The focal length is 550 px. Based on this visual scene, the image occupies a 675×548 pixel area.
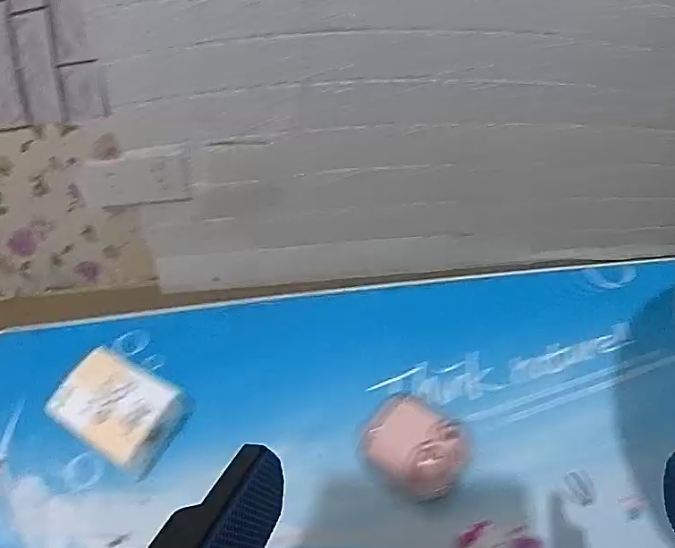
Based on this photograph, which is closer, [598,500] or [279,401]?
[598,500]

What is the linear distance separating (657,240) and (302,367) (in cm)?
95.3

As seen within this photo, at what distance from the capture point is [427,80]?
74.8 centimetres

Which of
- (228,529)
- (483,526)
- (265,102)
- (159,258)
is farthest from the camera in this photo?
(159,258)

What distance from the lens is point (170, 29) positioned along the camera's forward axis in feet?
2.225

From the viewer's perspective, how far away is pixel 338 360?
0.292 metres

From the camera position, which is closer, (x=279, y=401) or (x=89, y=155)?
(x=279, y=401)

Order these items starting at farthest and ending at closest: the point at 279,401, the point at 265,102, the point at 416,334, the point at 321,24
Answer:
the point at 265,102, the point at 321,24, the point at 416,334, the point at 279,401

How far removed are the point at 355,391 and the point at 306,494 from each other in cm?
6.2

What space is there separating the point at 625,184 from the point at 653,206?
0.324 ft

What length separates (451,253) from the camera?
98.2cm

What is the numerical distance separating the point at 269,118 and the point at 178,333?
0.539 meters

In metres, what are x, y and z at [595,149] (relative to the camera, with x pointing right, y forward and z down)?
(0.421, 0.827, -0.214)

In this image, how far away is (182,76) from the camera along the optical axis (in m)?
0.730

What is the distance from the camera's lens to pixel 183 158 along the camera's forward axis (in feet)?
2.704

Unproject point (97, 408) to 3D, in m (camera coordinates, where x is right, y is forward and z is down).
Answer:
(-0.122, 0.250, 0.063)

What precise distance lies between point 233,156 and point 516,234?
512 millimetres

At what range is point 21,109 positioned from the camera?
2.417 ft

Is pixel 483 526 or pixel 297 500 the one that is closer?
pixel 483 526

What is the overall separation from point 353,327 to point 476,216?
670 millimetres

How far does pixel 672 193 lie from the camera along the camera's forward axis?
890 millimetres

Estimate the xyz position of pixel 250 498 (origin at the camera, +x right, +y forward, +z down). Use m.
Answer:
(-0.018, 0.098, 0.041)

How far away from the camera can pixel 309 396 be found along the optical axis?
27.5cm
